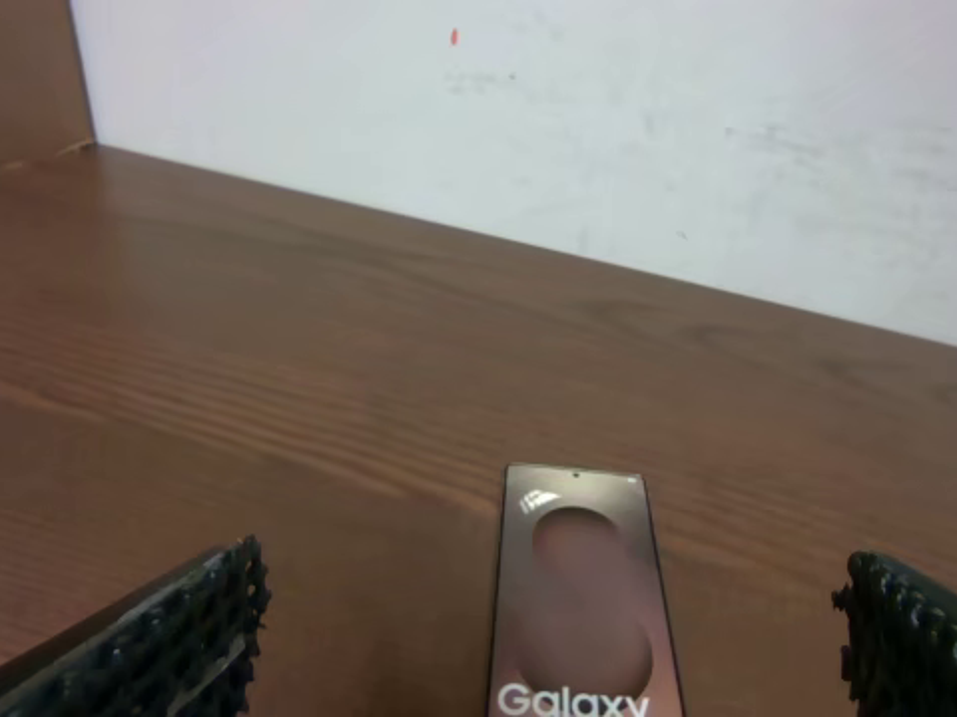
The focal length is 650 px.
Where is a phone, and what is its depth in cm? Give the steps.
Pixel: (581, 578)
Edges: (495, 590), (662, 590)
Apparent size = 662 − 495 = 167 px
Actual size ≈ 7.5 cm
Depth = focal length × actual size / apparent size = 650 × 7.5 / 167 = 29.2 cm
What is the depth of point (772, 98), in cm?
53.0
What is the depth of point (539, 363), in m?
0.451
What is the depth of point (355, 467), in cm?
33.6
